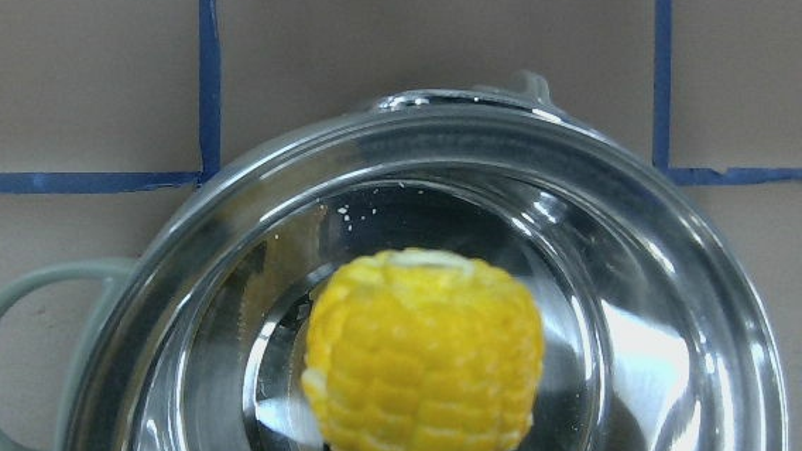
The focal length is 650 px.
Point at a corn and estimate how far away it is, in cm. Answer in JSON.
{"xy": [427, 347], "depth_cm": 12.2}
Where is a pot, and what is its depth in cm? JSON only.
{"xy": [185, 417], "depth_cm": 25.0}
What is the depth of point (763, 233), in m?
0.369
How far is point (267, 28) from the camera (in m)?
0.317
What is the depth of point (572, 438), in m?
0.297
